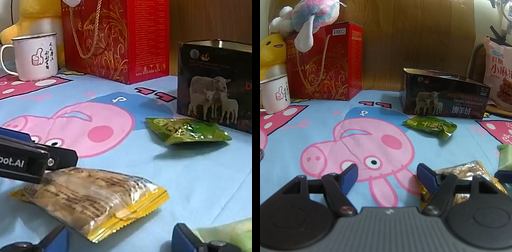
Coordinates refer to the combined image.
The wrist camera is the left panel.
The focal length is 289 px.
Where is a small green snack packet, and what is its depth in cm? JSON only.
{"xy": [185, 130], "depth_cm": 25.0}
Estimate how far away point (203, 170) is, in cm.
22.5
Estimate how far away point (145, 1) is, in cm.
41.1
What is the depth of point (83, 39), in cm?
51.2
